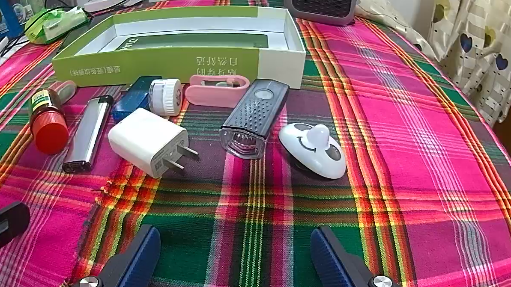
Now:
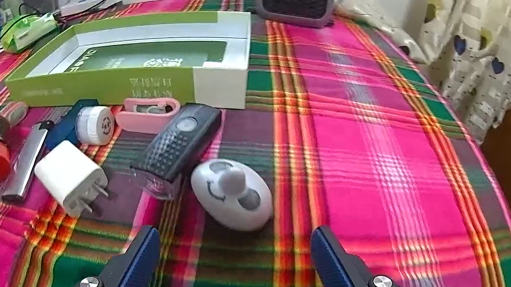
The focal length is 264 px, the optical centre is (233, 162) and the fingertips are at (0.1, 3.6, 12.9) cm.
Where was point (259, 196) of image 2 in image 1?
[338, 150]
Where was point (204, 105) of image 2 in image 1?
[273, 80]
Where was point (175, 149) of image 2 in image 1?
[261, 112]
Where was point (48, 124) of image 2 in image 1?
[107, 98]
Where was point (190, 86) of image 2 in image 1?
[255, 66]
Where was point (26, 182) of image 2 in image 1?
[91, 151]
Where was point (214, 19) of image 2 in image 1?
[254, 14]
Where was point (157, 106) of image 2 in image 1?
[226, 82]
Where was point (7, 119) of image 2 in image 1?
[58, 95]
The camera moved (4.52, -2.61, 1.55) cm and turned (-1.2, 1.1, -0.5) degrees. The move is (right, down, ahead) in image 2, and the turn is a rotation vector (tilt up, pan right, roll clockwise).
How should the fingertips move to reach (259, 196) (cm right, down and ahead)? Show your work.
In image 1: (338, 150)
Lens distortion: too large to triangulate
Depth by eye ≈ 12.9 cm
Right of the camera = (x - centre x) · depth / focal length = (259 - 233) · 12.9 / 264 = 1.3 cm
Down from the camera = (y - centre y) · depth / focal length = (196 - 162) · 12.9 / 264 = 1.7 cm
Offset = (right, down, depth) - fingertips = (1.3, 1.7, 12.9) - (0.1, 3.6, 12.9) = (1.2, -1.9, 0.0) cm
Is that point where the fingertips would close? no
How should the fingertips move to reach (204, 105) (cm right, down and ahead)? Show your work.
In image 1: (273, 80)
Lens distortion: small
Without the rotation = (273, 80) rotated by (1.2, -1.1, 0.5) degrees = (269, 74)
Shift in x = 269 - 204 = 65 px
Pixels from centre = 269 - 233 = 36 px
Depth = (focal length · move right - pixels from centre · move ahead) / shift = (264 · 4.52 - 36 · 1.55) / 65 = (1193.28 - 55.8) / 65 = 1137.48 / 65 = 17.5 cm
Right of the camera = (x - centre x) · depth / focal length = (204 - 233) · 17.5 / 264 = -1.9 cm
Down from the camera = (y - centre y) · depth / focal length = (105 - 162) · 17.5 / 264 = -3.8 cm
Offset = (right, down, depth) - fingertips = (-1.9, -3.8, 17.5) - (0.1, 3.6, 12.9) = (-2.0, -7.4, 4.6) cm
Is that point where the fingertips would close? no
